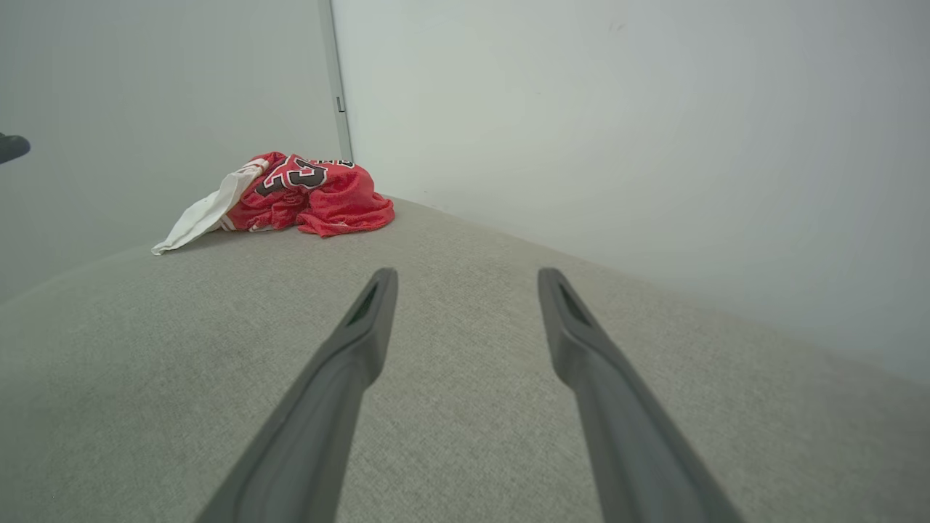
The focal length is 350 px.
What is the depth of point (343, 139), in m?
0.93
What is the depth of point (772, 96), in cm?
39.0
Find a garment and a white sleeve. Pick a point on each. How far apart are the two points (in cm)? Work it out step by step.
Garment: pixel (285, 191), depth: about 43.5 cm
White sleeve: pixel (198, 222), depth: about 40.8 cm
Gap in the image plane: about 10.0 cm
Depth gap = 43.5 - 40.8 = 2.7 cm
Straight-line distance = sqrt(gap in the image plane^2 + depth gap^2) = sqrt(10.0^2 + 2.7^2) = 10.4 cm
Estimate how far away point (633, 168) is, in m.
0.52
